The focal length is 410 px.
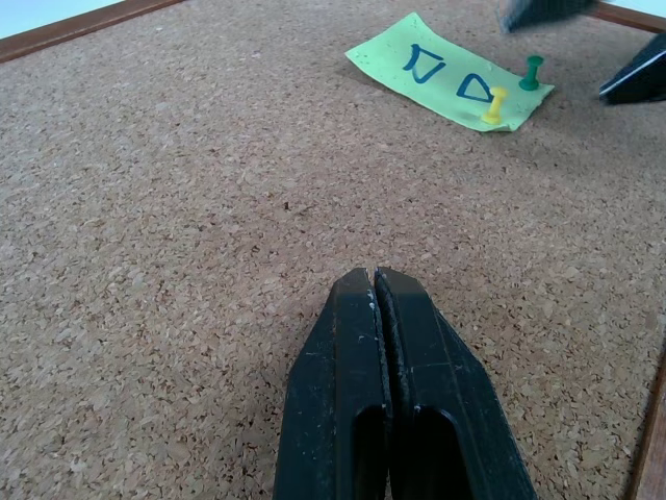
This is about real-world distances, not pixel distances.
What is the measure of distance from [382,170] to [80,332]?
100mm

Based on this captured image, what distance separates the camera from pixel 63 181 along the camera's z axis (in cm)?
13.0

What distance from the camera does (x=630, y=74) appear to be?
0.122m

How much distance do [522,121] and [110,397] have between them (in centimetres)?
16.5

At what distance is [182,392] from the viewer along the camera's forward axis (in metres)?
0.091

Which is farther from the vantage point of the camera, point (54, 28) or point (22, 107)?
point (54, 28)

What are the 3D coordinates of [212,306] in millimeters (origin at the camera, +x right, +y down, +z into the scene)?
(-30, 14, 104)

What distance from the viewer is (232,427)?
0.284ft

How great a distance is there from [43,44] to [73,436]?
0.598 ft

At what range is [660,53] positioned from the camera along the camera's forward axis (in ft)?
0.385

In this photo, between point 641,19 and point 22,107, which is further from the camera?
point 641,19

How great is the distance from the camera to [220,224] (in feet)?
0.397

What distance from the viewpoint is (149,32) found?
7.70 inches

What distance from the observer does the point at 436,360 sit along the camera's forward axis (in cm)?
6.6

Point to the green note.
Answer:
[446,72]

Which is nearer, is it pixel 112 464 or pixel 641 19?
pixel 112 464

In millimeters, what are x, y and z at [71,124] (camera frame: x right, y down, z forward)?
(-96, -47, 148)

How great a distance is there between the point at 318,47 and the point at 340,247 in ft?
0.397
